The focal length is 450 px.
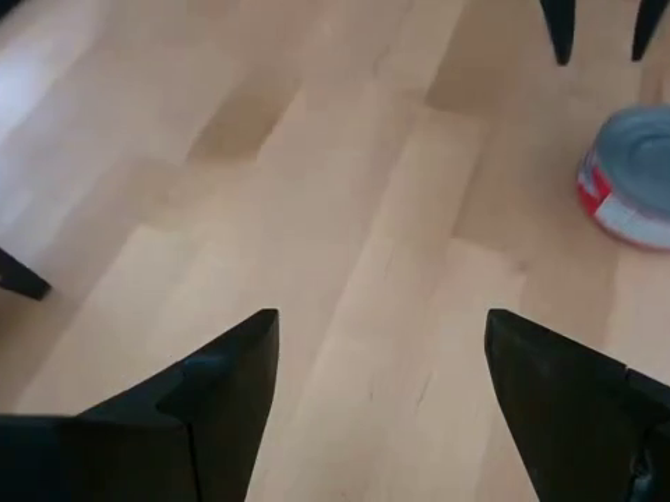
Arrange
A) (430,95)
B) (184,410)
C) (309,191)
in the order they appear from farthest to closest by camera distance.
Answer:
(430,95) → (309,191) → (184,410)

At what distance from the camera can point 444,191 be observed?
293mm

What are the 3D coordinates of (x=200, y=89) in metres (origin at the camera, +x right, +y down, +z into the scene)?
(-0.104, -0.124, 0.347)

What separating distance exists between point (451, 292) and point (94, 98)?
30.2 cm

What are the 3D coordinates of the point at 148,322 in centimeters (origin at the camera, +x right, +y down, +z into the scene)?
(-10.6, 4.1, 25.6)

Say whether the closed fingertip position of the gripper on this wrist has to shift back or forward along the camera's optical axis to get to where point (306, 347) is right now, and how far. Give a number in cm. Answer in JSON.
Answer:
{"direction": "forward", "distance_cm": 13.6}

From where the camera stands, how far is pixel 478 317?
25.1 centimetres

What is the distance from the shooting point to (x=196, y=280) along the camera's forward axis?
0.878 feet

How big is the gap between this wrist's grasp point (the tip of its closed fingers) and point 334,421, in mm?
135

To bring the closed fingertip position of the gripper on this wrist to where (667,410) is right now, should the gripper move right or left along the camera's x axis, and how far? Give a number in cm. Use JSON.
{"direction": "right", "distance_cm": 3.6}

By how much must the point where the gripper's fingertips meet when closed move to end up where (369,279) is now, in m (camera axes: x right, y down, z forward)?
(0.010, -0.003, 0.155)

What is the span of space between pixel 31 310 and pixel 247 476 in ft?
0.784

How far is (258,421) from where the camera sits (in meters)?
0.090

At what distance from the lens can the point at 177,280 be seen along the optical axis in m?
0.268

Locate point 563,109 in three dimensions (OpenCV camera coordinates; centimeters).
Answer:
(16.4, -10.2, 32.5)

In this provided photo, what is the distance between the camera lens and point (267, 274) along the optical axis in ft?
0.880

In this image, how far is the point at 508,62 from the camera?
0.352m

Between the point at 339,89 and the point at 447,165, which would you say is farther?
the point at 339,89

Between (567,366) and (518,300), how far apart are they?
0.193 meters

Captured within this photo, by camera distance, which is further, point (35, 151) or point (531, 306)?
point (35, 151)

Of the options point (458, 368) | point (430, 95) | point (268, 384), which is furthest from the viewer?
point (430, 95)

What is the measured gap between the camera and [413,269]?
0.267 metres

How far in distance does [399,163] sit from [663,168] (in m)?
0.154

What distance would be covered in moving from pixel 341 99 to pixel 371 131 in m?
0.039

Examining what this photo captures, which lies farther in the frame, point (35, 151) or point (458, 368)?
point (35, 151)

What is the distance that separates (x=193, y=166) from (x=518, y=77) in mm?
250

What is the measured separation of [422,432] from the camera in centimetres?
22.3
